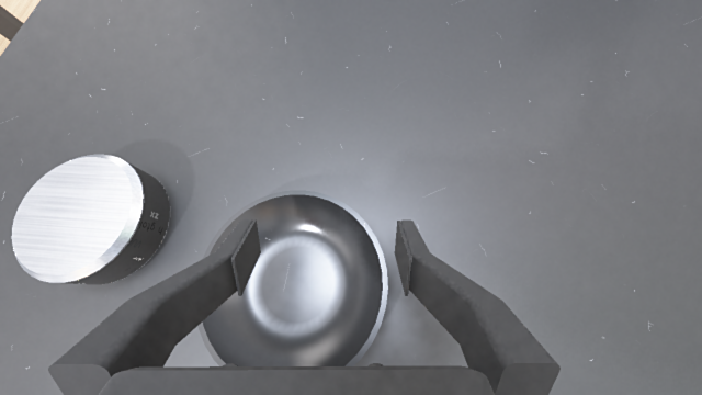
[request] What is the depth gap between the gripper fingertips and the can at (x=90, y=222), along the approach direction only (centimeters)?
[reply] 2.9 centimeters.
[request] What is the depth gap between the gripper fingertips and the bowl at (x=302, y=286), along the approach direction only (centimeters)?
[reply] 1.7 centimeters.
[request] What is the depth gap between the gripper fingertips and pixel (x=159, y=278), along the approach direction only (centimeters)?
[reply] 3.0 centimeters.
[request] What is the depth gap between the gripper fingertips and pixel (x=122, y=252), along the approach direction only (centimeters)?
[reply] 1.9 centimeters.
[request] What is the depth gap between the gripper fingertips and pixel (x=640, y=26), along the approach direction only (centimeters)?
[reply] 14.2 centimeters.
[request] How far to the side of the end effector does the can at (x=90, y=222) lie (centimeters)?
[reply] Left: 14.8 centimeters.
